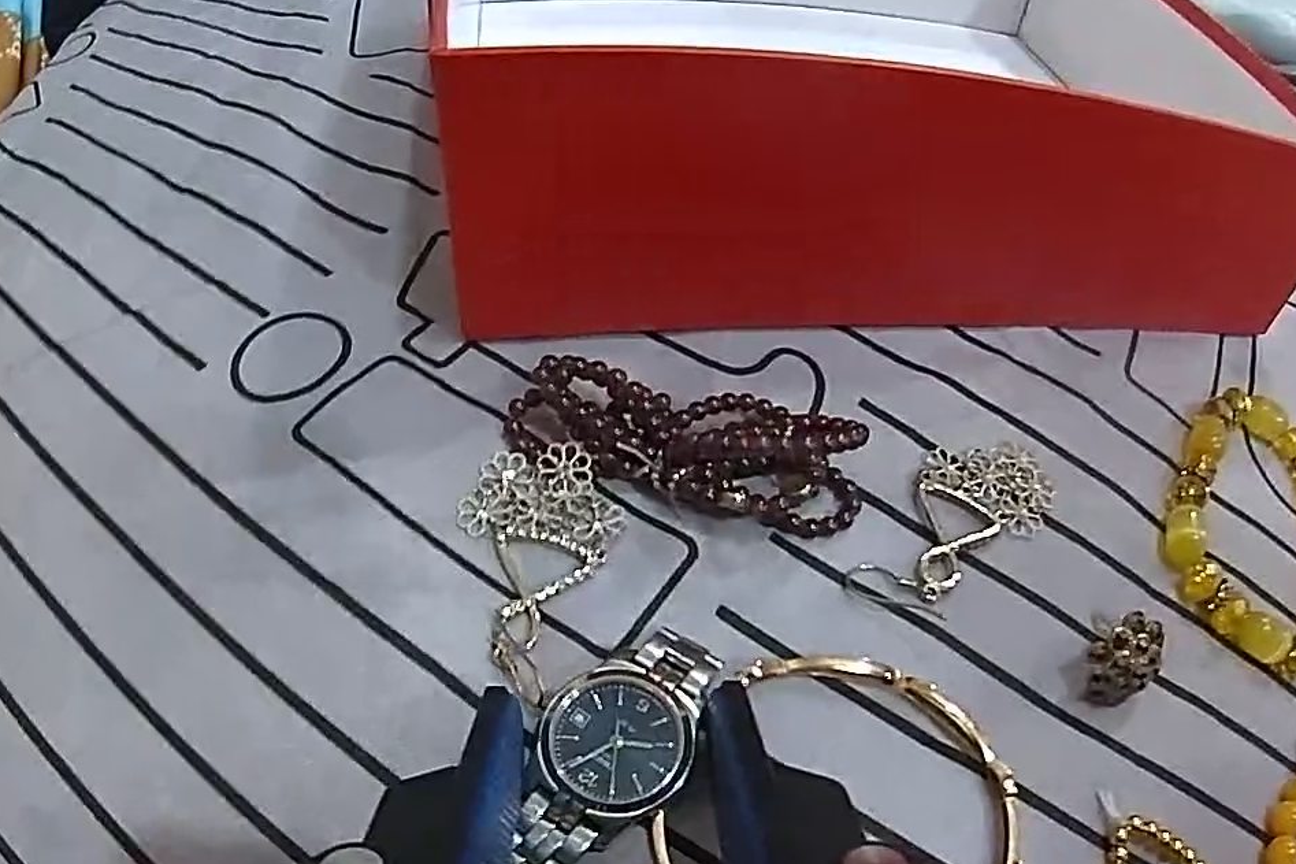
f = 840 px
width of the dark blue dial in scene (cm): 2.2
the red box at pixel (734, 85) → the dark blue dial at pixel (612, 740) length (cm): 10.6
